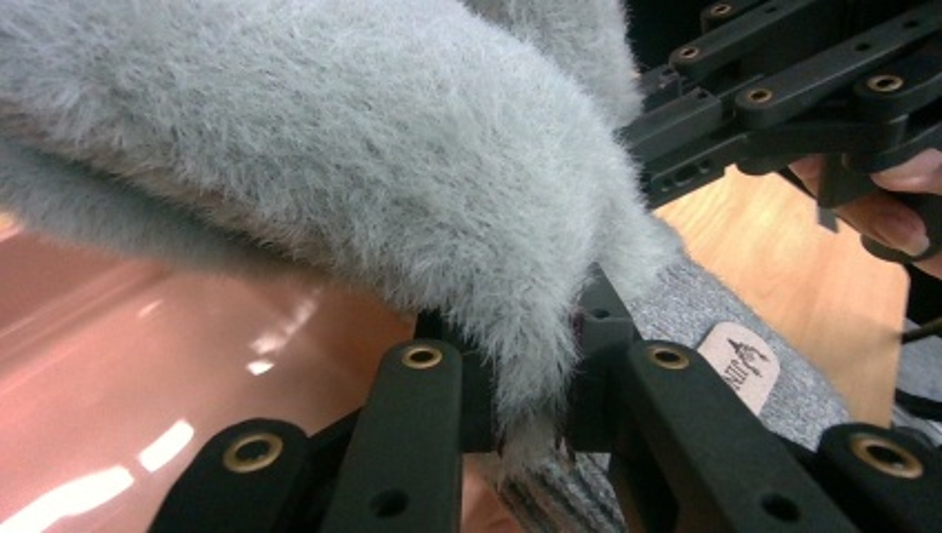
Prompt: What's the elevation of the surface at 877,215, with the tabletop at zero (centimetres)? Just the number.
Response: 17.8

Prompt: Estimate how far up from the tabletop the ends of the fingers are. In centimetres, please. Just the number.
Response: 16.8

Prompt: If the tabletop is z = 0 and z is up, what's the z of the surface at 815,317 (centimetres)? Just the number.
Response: 0.0

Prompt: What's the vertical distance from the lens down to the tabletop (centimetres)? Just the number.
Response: 25.8

